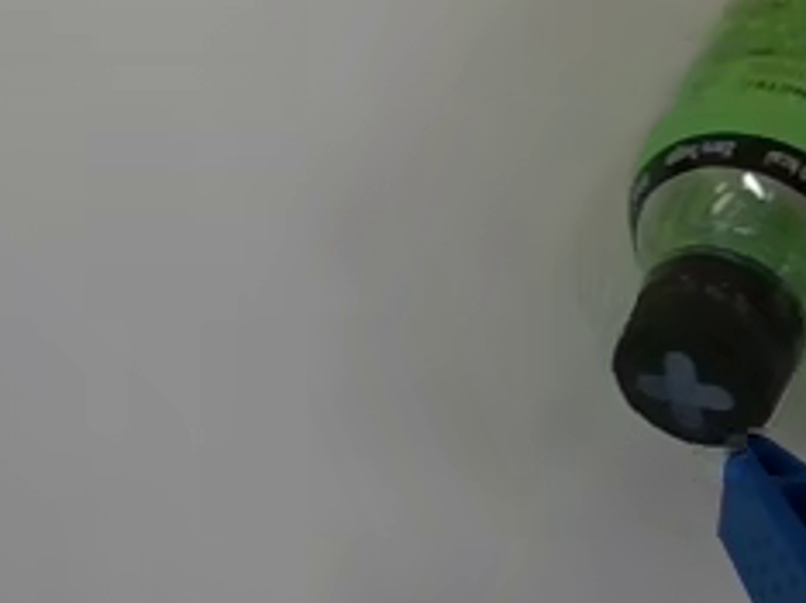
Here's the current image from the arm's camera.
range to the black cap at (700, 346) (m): 0.25
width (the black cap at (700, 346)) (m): 0.03
